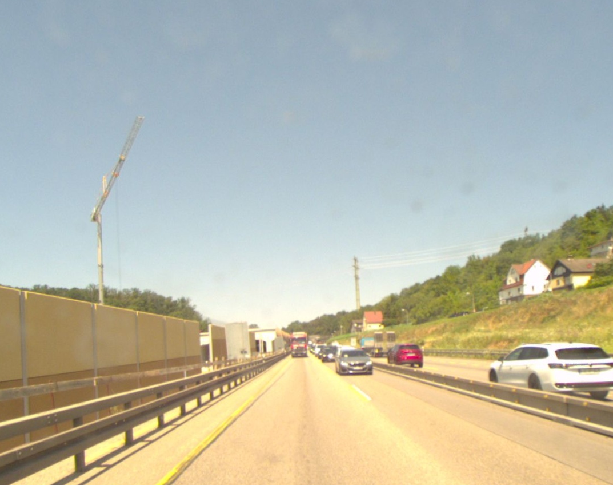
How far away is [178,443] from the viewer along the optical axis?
9.01 metres

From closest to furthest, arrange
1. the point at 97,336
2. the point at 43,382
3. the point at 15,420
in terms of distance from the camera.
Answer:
the point at 15,420 → the point at 43,382 → the point at 97,336

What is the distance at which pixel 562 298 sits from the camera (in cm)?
7842

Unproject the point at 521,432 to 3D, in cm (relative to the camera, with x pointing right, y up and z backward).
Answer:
(390, -341, -896)

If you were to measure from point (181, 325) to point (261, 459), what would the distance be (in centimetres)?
2673

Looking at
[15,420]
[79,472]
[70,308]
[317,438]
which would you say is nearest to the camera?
[79,472]

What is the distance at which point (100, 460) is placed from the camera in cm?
776

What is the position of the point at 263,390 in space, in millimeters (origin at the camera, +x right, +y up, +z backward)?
(-1746, -5825, -19772)

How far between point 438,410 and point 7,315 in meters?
11.5

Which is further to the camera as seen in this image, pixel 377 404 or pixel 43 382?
pixel 43 382

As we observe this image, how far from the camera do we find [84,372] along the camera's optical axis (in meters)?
17.9

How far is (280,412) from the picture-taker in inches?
508

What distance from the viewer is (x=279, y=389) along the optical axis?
1992cm

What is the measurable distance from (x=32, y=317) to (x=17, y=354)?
1.38 m

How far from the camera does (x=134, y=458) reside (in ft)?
25.8

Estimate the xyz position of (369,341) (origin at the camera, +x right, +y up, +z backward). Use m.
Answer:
(9.22, -14.66, -75.21)

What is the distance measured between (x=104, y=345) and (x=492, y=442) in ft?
53.4

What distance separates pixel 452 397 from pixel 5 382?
12.5m

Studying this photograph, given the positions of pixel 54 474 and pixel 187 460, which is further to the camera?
pixel 187 460

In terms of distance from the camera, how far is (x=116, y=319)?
21.6 m

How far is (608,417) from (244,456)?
215 inches

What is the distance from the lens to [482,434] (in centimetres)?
878

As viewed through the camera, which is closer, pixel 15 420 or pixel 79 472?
pixel 79 472
